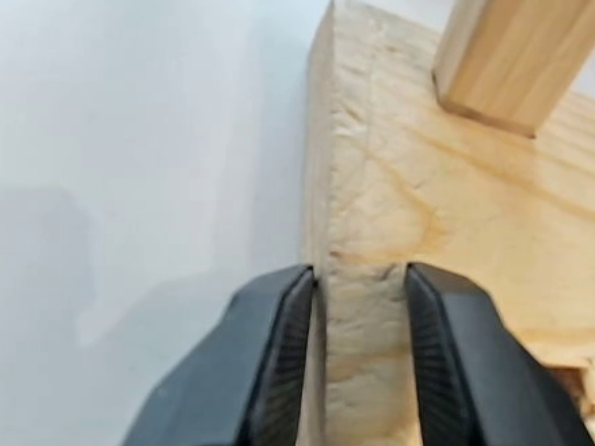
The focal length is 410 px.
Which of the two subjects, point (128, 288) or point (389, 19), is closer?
point (128, 288)

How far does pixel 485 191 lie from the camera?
12.3cm

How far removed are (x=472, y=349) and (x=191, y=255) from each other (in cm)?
8.4

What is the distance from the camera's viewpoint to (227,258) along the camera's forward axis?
122 mm

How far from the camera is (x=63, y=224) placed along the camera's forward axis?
0.120 m

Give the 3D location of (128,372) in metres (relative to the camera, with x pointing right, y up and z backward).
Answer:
(-0.042, -0.037, -0.106)

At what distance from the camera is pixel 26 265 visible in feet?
0.372

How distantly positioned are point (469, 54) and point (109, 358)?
13.0cm

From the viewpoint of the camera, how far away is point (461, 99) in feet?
0.435

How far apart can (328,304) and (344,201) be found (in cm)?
2.9

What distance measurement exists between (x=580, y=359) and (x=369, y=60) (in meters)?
0.111

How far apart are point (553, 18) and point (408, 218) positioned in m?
0.072

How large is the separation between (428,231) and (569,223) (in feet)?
0.185

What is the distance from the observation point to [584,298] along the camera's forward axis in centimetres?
11.5

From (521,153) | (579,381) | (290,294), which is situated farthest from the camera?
(521,153)

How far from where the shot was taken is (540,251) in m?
0.118

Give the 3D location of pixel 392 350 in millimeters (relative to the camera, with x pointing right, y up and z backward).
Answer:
(22, -30, -93)

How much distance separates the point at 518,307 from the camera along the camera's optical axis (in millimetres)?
107

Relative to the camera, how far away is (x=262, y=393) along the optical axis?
0.195ft

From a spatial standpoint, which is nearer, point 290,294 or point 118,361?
point 290,294

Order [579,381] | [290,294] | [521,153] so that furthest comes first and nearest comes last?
[521,153] → [579,381] → [290,294]

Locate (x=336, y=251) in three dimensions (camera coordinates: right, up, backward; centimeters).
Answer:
(1.0, -0.7, -10.0)

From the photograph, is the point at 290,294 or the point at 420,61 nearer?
the point at 290,294
